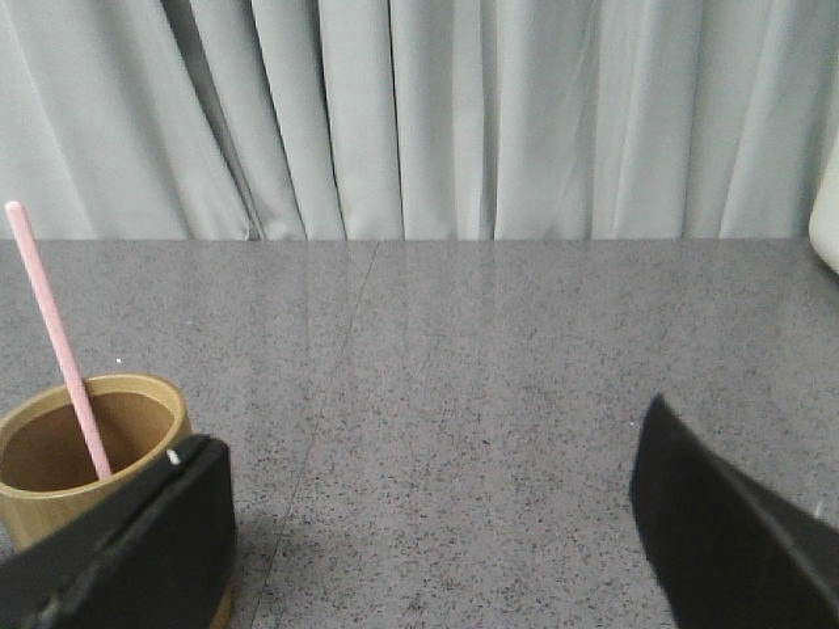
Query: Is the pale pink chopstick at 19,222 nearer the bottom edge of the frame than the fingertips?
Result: No.
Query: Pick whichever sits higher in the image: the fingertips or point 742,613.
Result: The fingertips are higher in the image.
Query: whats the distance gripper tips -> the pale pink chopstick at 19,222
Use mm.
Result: My estimate: 262 mm.
